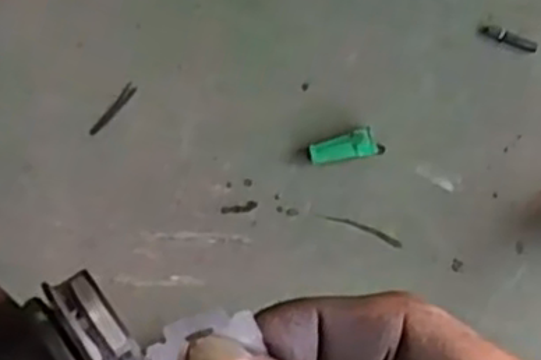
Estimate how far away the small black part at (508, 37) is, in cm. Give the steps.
Endpoints: (479, 26), (536, 51)
Actual size ≈ 3.2 cm
Size in pixels = √((536 - 479)² + (51 - 26)²) = 62 px
Focal length ≈ 860 px
Depth = focal length × actual size / size in pixels = 860 × 3.2 / 62 = 44.4 cm
